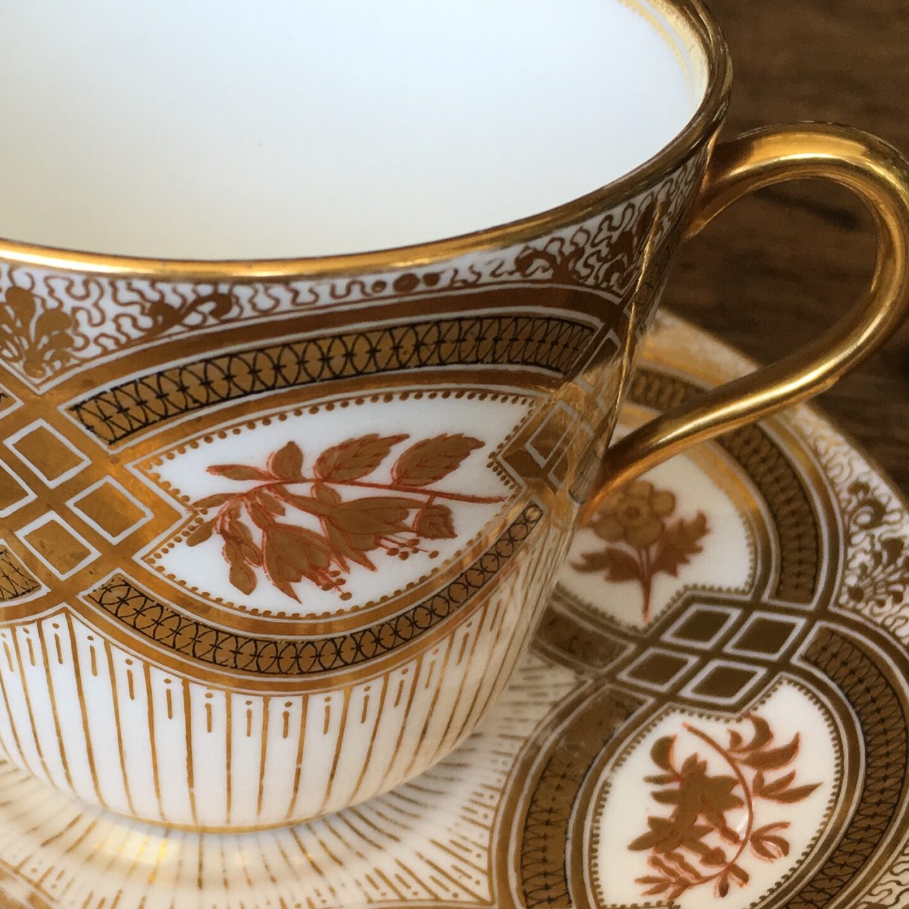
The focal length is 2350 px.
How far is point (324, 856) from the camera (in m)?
0.200
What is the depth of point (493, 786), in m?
0.207
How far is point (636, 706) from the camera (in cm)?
21.4
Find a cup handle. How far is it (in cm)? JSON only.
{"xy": [848, 332], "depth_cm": 19.2}
